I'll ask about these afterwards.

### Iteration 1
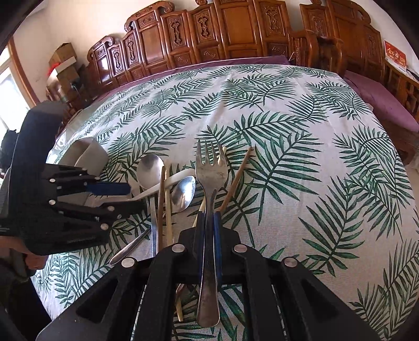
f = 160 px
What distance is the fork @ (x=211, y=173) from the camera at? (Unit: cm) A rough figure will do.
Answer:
15
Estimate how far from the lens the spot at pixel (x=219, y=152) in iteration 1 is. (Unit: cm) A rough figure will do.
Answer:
19
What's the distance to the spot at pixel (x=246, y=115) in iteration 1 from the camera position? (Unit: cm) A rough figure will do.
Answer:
25

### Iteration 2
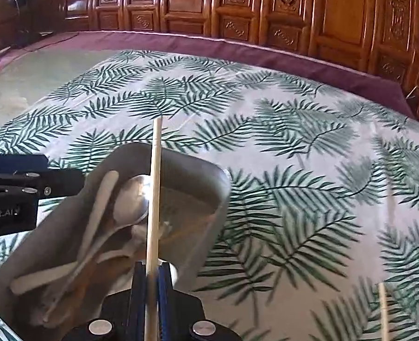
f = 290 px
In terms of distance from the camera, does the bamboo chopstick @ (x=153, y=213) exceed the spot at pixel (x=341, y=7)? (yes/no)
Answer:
No

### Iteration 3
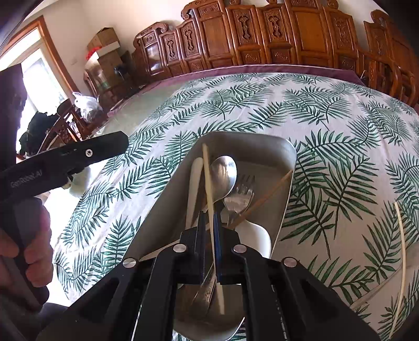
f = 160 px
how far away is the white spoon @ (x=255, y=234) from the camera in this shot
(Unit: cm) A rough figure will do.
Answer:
13
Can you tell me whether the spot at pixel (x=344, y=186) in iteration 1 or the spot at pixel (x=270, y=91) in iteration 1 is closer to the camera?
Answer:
spot at pixel (x=344, y=186) in iteration 1
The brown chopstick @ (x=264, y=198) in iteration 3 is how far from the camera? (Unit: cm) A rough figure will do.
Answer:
17
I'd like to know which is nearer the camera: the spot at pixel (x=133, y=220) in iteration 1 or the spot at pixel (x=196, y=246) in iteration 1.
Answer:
spot at pixel (x=196, y=246) in iteration 1
